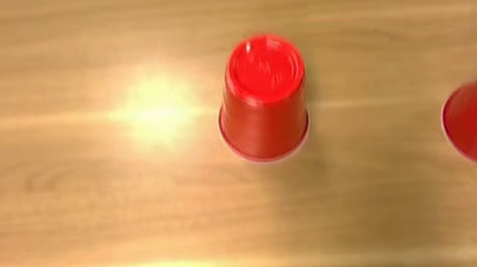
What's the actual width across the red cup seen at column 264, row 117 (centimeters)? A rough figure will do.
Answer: 7
